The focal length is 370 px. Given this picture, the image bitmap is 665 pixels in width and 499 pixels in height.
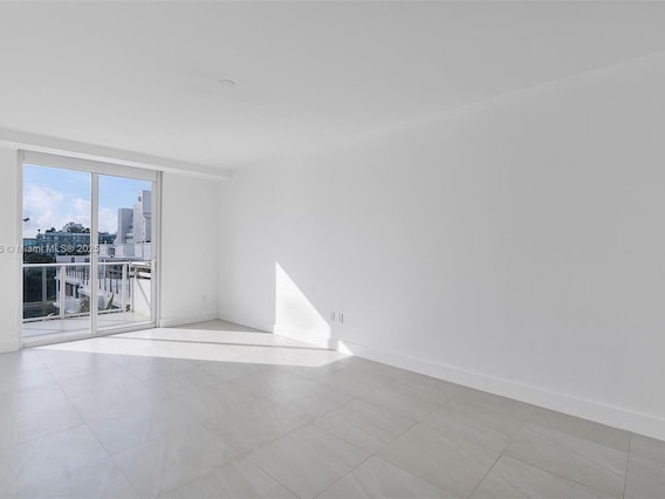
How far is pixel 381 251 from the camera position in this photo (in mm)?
4080

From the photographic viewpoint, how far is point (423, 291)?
3.74m

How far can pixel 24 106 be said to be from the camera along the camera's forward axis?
3.21 m

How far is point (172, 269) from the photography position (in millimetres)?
5801

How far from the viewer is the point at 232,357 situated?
13.9 ft

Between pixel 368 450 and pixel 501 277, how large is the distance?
1.86 meters

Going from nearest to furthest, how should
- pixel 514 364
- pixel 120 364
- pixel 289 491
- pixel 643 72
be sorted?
1. pixel 289 491
2. pixel 643 72
3. pixel 514 364
4. pixel 120 364

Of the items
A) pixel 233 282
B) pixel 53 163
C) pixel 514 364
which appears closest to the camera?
pixel 514 364

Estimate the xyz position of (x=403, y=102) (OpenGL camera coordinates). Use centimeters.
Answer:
(64, 133, -333)

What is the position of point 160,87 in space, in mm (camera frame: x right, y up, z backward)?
(-1383, 1306, -2910)

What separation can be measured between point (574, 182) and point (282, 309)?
12.5 ft

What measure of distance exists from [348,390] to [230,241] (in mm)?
3719

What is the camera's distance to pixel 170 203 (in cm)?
574

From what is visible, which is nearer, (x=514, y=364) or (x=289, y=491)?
(x=289, y=491)

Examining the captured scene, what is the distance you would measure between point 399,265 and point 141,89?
2.88 meters

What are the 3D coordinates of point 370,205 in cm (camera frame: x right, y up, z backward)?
(43, 50, -417)

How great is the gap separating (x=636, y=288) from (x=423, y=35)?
7.47ft

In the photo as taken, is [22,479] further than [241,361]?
No

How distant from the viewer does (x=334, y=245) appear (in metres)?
4.55

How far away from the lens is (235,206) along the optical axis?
6.07 meters

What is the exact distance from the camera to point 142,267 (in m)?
5.89

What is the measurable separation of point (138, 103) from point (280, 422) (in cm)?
296

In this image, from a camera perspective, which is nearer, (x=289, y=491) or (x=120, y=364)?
(x=289, y=491)
